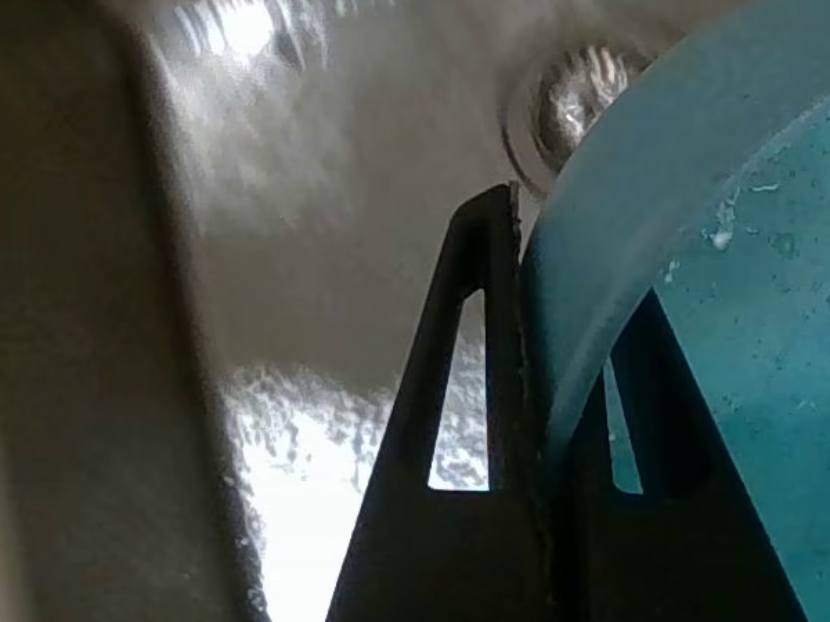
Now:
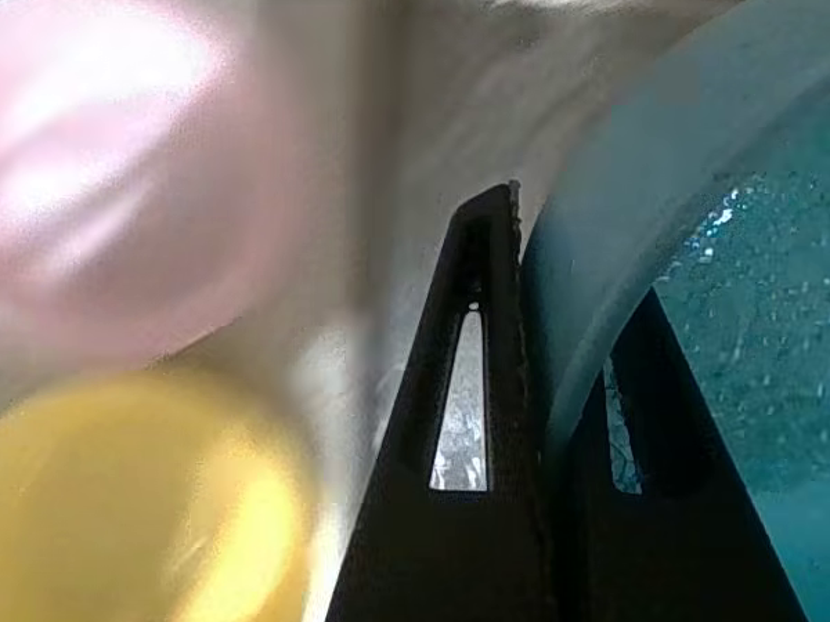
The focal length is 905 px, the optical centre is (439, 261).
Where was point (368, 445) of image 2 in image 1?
[10, 604]
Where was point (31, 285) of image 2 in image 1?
out of view
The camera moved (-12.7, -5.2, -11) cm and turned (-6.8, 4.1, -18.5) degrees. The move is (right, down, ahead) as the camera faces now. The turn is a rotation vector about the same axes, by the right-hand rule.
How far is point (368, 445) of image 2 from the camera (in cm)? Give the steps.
Match in image 1: (10, 604)
Lens distortion: small
With the camera's turn undone = (10, 604) rotated by (6.8, -4.1, 18.5) degrees = (-130, 335)
Disparity in x = -130 − 368 = -498 px
Pixels from centre = -130 − 439 = -569 px
Depth = (focal length × move right − pixels from centre × move ahead) / disparity = (905 × (-12.7) − (-569) × (-11)) / (-498) = (-11493.5 − 6259) / (-498) = -17752.5 / (-498) = 35.6 cm
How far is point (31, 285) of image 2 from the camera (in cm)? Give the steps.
Match in image 1: out of view, so can't triangulate
Depth ≈ 34.0 cm
